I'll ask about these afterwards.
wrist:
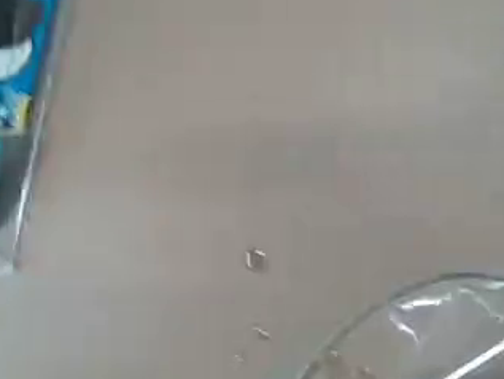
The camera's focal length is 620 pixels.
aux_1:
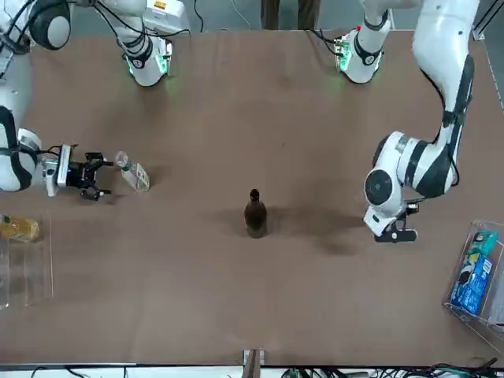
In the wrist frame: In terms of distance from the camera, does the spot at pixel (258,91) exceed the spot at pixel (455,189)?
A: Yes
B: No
A
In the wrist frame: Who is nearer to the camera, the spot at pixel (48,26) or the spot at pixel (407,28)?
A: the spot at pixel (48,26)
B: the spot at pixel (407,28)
B
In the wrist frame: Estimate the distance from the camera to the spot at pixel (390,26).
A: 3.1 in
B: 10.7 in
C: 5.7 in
B
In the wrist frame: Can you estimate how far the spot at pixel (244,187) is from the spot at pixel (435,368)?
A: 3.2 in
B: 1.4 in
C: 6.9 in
C
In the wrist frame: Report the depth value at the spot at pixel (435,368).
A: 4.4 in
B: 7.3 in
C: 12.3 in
B
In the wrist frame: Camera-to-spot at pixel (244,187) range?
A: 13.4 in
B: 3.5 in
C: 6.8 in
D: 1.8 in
A
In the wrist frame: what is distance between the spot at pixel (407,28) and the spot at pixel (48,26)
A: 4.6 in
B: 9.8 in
B
